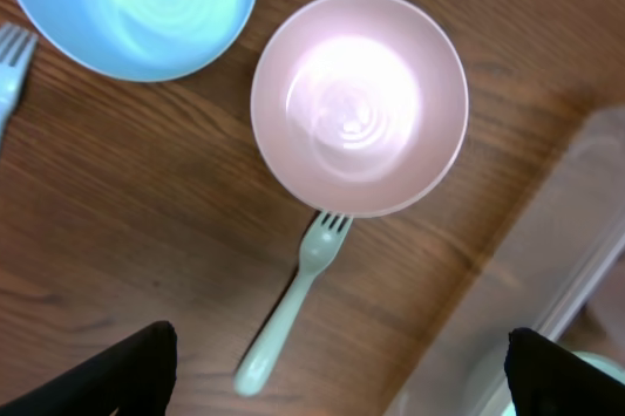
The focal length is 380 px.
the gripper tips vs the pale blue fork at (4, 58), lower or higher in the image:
Lower
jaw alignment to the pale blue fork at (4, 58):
7.8 inches to the left, 2.1 inches up
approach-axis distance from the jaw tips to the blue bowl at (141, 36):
7.1 inches
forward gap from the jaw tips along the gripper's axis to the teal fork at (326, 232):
6.0 inches
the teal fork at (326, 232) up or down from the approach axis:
Down
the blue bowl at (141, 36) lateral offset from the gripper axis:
4.9 inches to the left
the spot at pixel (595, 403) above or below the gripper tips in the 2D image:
Below
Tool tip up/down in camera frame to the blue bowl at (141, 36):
Up
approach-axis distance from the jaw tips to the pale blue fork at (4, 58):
6.5 inches
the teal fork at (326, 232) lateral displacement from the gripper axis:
0.5 inches to the left
